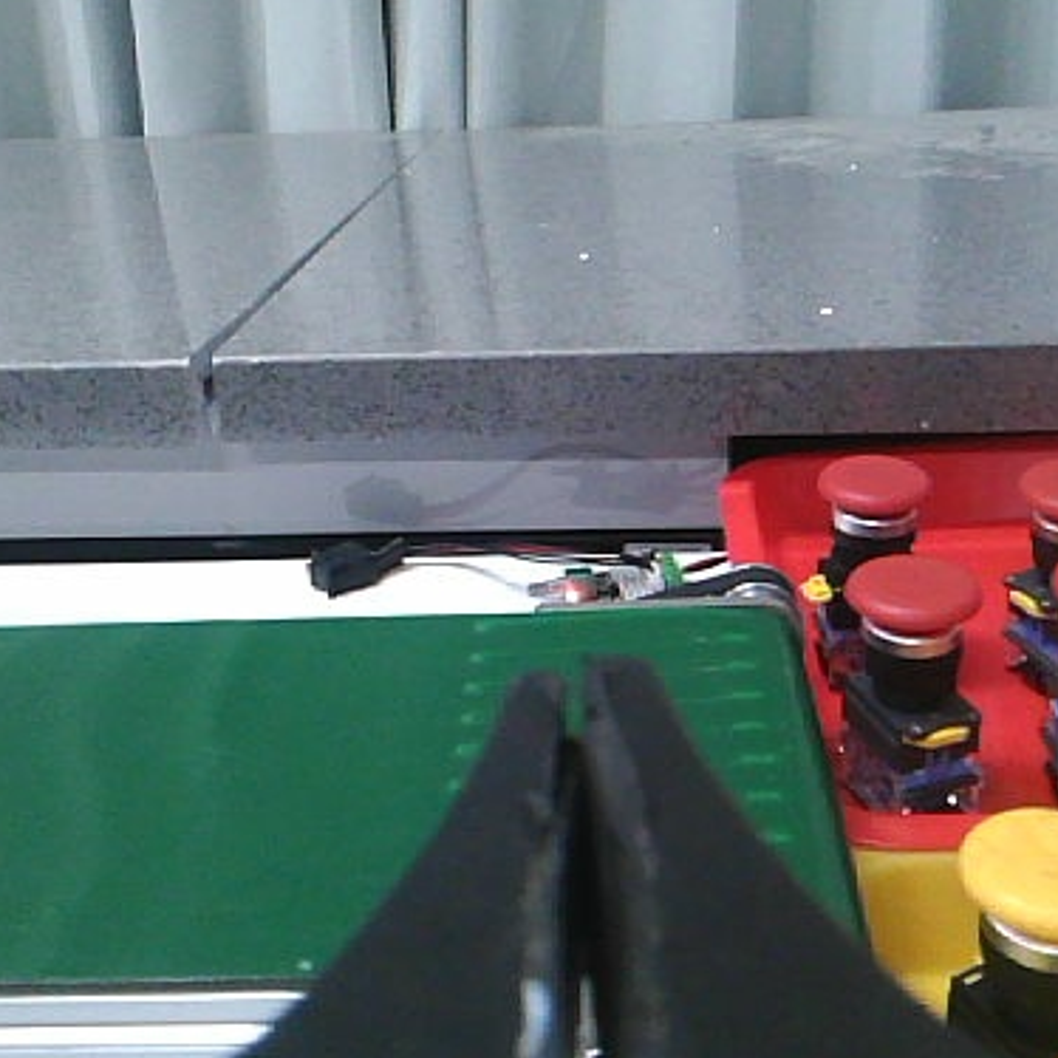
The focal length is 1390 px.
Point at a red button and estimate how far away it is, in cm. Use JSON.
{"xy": [909, 595], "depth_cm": 40.0}
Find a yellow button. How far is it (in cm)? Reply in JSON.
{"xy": [1048, 872], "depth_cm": 29.1}
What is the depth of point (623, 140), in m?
1.046
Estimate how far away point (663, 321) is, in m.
0.605
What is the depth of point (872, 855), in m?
0.370
